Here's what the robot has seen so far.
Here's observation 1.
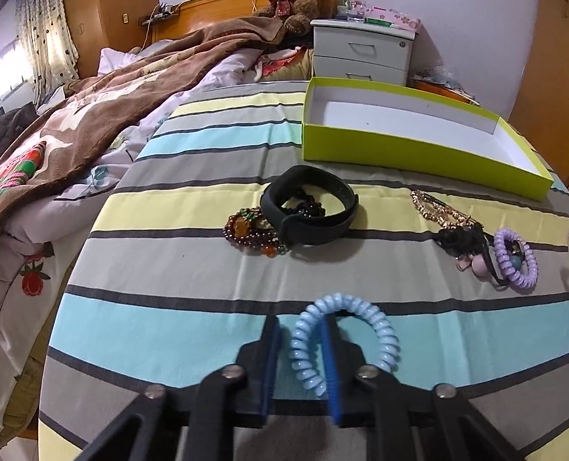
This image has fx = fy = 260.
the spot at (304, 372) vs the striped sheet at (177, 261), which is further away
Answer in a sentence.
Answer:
Comparing how far the spot at (304, 372) and the striped sheet at (177, 261) are from the camera, the farther is the striped sheet at (177, 261).
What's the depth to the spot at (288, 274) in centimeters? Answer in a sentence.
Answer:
The spot at (288, 274) has a depth from the camera of 14.4cm.
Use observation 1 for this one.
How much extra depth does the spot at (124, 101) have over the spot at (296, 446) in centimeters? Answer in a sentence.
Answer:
The distance from the camera to the spot at (124, 101) exceeds that to the spot at (296, 446) by 44.6cm.
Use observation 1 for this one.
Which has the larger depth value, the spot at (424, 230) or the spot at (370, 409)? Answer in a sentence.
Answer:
Measured from the camera, the farther of the spot at (424, 230) and the spot at (370, 409) is the spot at (424, 230).
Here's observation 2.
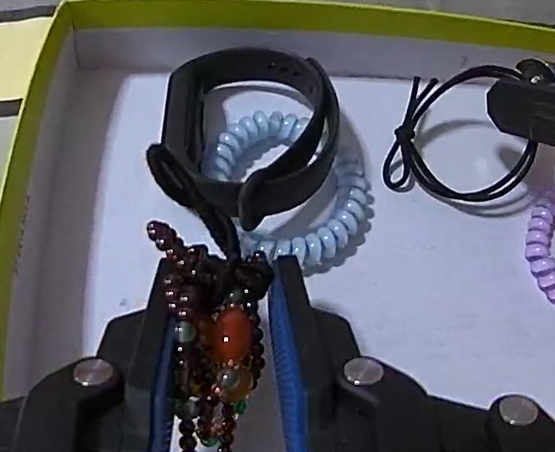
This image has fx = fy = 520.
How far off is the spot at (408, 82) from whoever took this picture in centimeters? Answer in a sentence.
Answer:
Seen from the camera, the spot at (408, 82) lies at a depth of 19.7cm.
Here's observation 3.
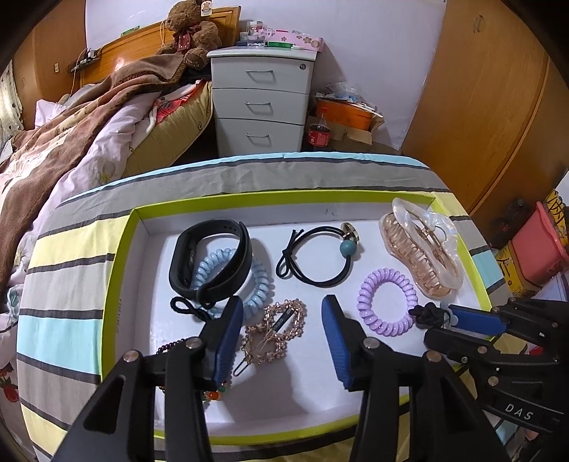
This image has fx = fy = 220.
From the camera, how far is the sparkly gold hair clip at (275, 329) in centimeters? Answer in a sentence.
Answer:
The camera's distance to the sparkly gold hair clip at (275, 329) comes out to 13.0cm.
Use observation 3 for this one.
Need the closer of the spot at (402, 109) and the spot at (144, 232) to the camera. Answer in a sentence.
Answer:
Of the spot at (402, 109) and the spot at (144, 232), the shallower in depth is the spot at (144, 232).
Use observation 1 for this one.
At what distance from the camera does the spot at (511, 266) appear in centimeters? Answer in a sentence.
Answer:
Relative to the camera, the spot at (511, 266) sits at a depth of 12.5cm.
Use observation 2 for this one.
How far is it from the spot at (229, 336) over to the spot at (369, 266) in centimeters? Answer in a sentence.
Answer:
The spot at (229, 336) and the spot at (369, 266) are 6.7cm apart.
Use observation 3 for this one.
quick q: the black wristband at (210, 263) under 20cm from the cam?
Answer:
Yes.
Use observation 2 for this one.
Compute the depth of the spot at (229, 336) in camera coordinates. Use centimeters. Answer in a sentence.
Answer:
The camera is separated from the spot at (229, 336) by 10.4cm.
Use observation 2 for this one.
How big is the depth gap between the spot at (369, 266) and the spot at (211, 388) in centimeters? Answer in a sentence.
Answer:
With the spot at (211, 388) set to zero depth, the spot at (369, 266) sits at 5.8cm.
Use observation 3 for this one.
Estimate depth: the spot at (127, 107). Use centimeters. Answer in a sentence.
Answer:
The camera is separated from the spot at (127, 107) by 43.1cm.
